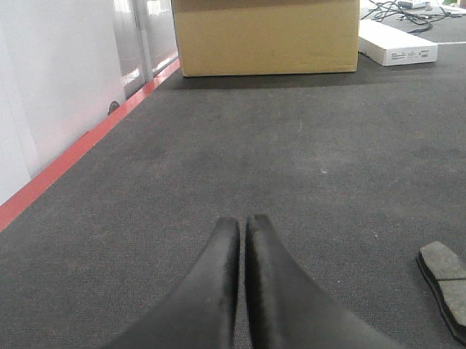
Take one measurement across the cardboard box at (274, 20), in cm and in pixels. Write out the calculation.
Physical span ≈ 45.7 cm
Opposite edges: (173, 20), (359, 20)
Span in the image = 359 - 173 = 186 px
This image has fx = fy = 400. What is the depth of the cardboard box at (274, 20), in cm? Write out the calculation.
Distance from the camera = focal length * physical span / span in the image = 400 * 45.7 / 186 = 98.3 cm
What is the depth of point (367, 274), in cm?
35.8
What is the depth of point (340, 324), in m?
0.067
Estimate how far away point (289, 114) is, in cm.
76.2
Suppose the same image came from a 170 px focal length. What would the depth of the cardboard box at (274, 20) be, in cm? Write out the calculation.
Distance from the camera = focal length * physical span / span in the image = 170 * 45.7 / 186 = 41.8 cm
